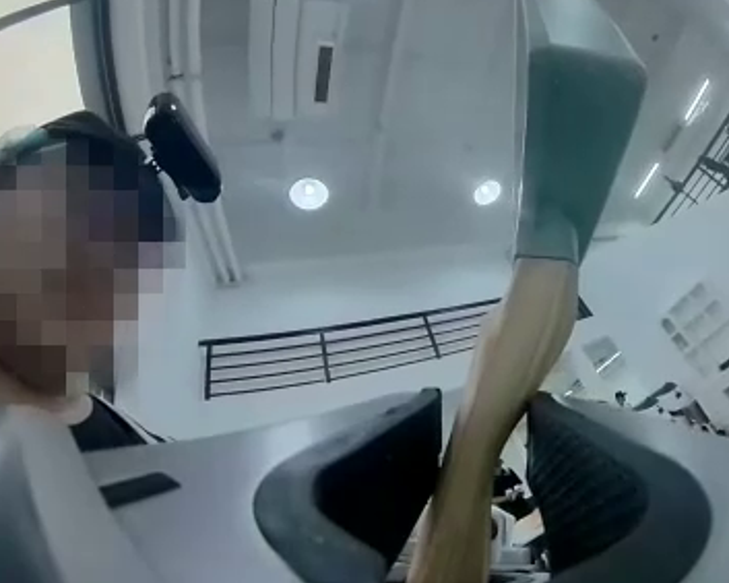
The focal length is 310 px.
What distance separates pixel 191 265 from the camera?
412.6 cm

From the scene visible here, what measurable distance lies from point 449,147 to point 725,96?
7.322 m

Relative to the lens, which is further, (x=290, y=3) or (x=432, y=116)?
(x=432, y=116)

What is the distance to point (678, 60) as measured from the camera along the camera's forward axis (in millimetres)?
2977

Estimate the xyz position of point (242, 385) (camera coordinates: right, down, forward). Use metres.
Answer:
(-1.444, 1.088, 3.819)

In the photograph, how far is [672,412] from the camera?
100.72 inches

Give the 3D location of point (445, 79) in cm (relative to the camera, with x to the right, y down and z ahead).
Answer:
(97.3, -304.8, 380.6)

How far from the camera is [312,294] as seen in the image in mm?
4772

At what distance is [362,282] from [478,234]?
2.617 m

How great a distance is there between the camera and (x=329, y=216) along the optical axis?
525.5cm

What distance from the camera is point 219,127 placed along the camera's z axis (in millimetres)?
3934

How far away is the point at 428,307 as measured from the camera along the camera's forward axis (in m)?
4.748

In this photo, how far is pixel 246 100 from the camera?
12.252 feet

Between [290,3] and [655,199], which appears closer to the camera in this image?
[290,3]

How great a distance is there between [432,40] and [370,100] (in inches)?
47.26

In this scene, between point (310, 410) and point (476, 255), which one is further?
point (476, 255)

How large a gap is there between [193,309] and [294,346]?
1371mm

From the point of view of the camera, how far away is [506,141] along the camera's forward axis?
181.29 inches

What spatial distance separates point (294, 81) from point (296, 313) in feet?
9.460

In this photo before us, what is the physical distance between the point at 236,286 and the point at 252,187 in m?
1.423

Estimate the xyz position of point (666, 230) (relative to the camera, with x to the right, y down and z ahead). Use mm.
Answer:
(3920, -711, 2801)
